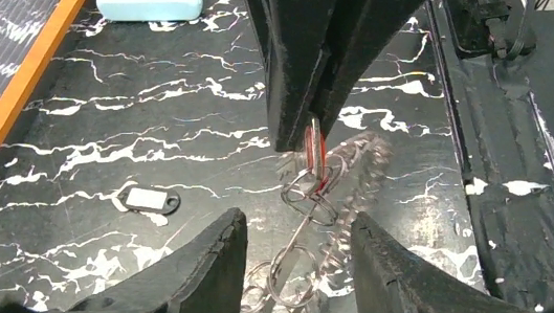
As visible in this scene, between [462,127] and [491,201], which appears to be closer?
[491,201]

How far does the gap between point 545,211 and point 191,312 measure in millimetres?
321

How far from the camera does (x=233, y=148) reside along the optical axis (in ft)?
1.250

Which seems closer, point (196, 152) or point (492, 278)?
point (492, 278)

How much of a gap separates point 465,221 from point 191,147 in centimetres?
22.6

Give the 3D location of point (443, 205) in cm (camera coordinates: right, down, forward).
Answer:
(12.4, 3.7, 33.0)

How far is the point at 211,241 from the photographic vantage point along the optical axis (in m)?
0.112

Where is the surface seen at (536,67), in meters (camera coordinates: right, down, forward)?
(0.226, -0.077, 0.380)

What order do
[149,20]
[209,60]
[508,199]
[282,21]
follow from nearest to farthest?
[282,21] < [508,199] < [209,60] < [149,20]

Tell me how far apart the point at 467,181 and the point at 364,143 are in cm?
8.5

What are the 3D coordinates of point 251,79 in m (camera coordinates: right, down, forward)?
(-0.022, -0.070, 0.416)

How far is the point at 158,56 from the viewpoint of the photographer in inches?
17.55

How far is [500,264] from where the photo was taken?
30.5 cm

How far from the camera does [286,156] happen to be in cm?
37.0

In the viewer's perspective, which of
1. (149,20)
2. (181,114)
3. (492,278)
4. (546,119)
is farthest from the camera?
(149,20)

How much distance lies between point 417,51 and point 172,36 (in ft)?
0.782

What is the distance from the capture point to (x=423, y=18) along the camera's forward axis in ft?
1.401

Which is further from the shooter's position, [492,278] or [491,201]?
[491,201]

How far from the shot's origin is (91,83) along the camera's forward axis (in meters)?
0.440

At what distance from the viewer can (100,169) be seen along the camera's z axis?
1.274ft

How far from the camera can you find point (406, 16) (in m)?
0.106

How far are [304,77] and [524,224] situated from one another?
10.60 inches

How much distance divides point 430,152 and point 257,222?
0.484ft
